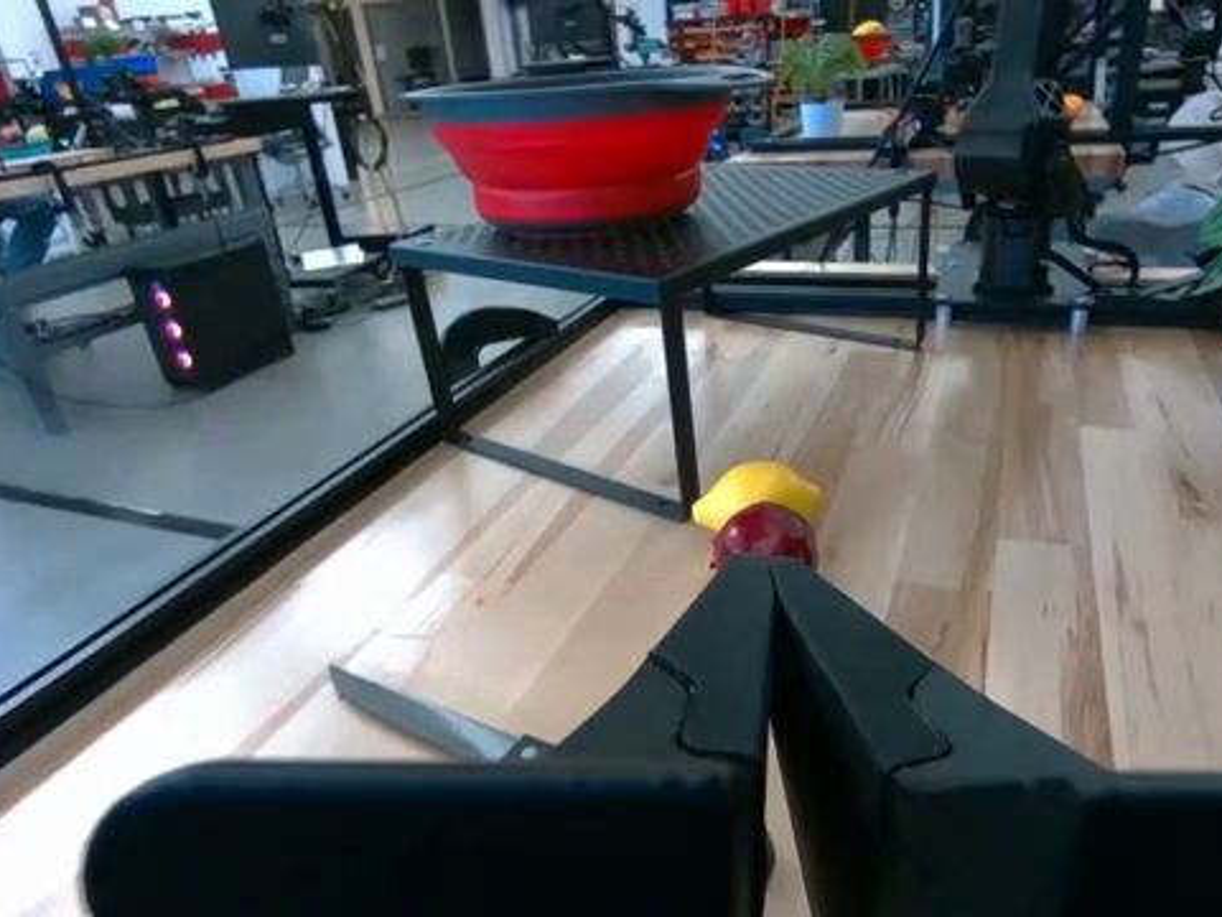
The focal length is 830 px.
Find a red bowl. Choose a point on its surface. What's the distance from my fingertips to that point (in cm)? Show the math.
Where the fingertips would meet: pixel (769, 609), depth ≈ 11.0 cm
Red bowl: pixel (576, 149), depth ≈ 43.6 cm
Forward = object depth - fingertip depth = 43.6 - 11.0 = 32.6 cm
Right of the fingertips ≈ -7.1 cm
Down from the fingertips ≈ -18.6 cm
Total distance = √(forward² + right² + down²) = √(32.6² + (-7.1)² + (-18.6)²) = 38.2 cm
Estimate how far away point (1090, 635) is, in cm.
35.1
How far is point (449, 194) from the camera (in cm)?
461.5
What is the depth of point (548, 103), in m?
0.416
